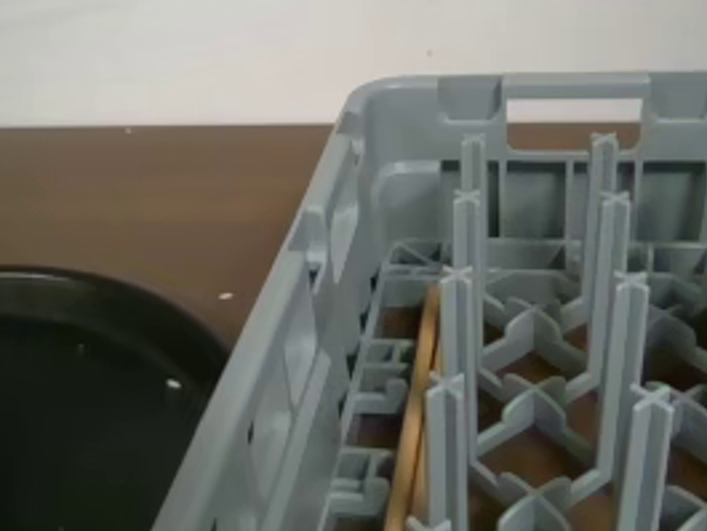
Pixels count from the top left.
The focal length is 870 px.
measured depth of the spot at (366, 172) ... 39.9 cm
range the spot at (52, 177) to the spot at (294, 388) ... 38.9 cm
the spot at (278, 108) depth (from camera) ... 64.3 cm
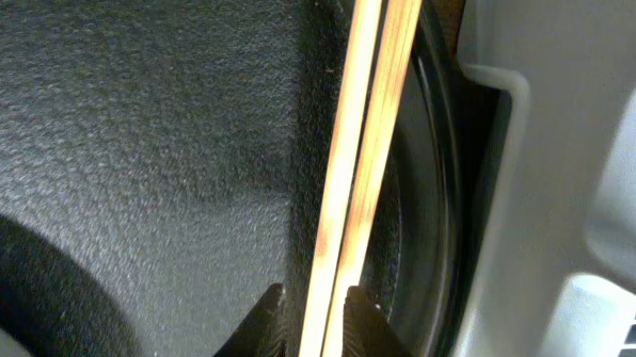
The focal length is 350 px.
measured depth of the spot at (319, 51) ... 11.0 cm
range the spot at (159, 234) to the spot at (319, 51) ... 8.3 cm
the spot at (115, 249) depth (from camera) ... 11.9 cm
